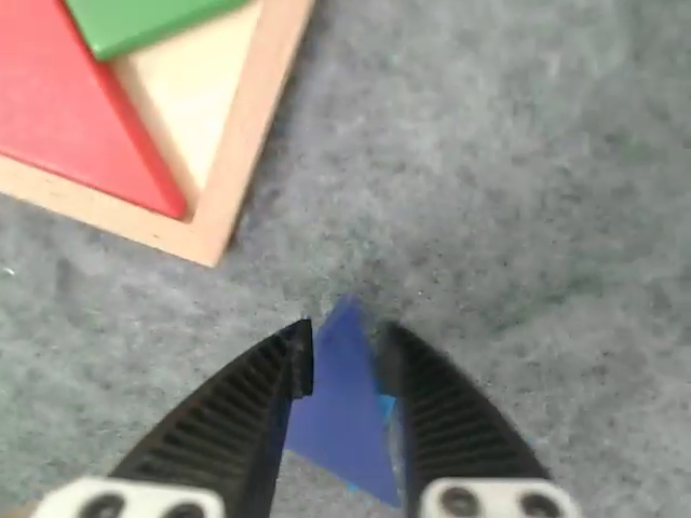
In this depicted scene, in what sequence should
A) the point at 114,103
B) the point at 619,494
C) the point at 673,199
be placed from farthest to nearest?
the point at 619,494, the point at 673,199, the point at 114,103

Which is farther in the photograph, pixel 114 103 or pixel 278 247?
pixel 278 247

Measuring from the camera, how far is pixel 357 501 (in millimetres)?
177

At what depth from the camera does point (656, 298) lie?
0.155 meters

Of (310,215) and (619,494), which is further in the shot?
(619,494)

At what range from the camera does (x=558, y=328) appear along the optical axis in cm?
15.8

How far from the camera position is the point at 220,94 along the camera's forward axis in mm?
124

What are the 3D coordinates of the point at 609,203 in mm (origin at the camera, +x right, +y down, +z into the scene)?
(78, -15, 143)

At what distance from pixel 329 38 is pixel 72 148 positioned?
70mm

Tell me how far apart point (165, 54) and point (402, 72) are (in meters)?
0.059

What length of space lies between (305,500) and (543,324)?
104 millimetres

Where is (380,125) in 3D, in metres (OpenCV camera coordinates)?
(0.011, -0.035, 0.133)

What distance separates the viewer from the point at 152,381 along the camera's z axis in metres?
0.160

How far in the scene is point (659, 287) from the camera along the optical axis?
15.3 centimetres

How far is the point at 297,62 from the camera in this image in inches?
4.97

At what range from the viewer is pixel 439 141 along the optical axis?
0.135 metres

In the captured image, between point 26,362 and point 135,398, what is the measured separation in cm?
3.5

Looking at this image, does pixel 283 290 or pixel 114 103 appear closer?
pixel 114 103

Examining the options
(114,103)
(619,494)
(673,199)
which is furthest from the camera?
(619,494)

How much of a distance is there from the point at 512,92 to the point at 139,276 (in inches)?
4.62

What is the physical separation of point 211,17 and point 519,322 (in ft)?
0.406

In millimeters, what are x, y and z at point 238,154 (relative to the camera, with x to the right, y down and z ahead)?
(-26, -26, 126)

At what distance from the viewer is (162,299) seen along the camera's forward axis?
14.9 centimetres
